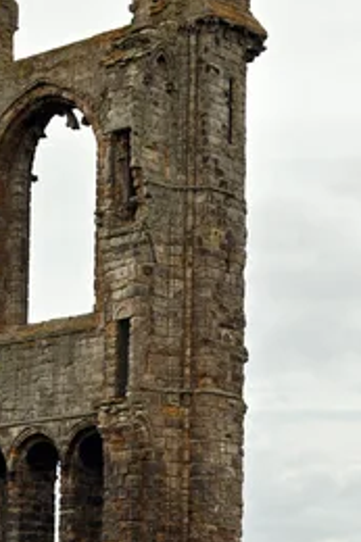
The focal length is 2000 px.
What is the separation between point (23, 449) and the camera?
34.4 meters

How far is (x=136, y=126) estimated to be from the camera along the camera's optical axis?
105ft

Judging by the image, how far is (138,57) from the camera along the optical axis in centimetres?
3243

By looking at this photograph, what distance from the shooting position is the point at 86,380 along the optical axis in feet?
109

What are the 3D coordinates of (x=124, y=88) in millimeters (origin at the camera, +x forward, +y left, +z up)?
(32550, 918, 2975)

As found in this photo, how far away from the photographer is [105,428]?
3179 cm

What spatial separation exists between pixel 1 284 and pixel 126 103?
532 centimetres

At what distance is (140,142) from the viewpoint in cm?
3203

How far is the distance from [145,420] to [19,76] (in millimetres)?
7984

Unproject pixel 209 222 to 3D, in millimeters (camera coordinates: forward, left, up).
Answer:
(32300, -471, 792)

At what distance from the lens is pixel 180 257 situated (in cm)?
3213

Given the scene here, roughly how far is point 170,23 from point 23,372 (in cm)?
661

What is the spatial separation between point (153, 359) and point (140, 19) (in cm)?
602

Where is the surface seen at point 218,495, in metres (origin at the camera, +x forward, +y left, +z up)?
(31.77, -0.60, -3.56)

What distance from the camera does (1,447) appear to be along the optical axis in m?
34.8

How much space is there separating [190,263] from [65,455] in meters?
4.04

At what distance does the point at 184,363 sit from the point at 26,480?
171 inches

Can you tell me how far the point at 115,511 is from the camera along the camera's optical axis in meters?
31.4
